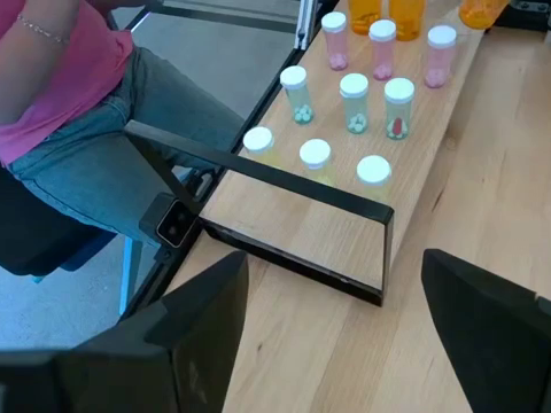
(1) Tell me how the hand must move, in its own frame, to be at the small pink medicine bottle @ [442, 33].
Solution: Right: 12.1 centimetres, up: 8.5 centimetres, forward: 30.4 centimetres
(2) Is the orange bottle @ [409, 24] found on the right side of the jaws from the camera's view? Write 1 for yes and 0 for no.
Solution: 1
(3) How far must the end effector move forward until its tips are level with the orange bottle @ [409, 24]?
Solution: Approximately 39.0 centimetres
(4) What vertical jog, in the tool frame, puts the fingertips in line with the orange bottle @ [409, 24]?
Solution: Up: 10.2 centimetres
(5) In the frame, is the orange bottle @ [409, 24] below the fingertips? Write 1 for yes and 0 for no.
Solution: 0
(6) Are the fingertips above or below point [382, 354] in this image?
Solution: Above
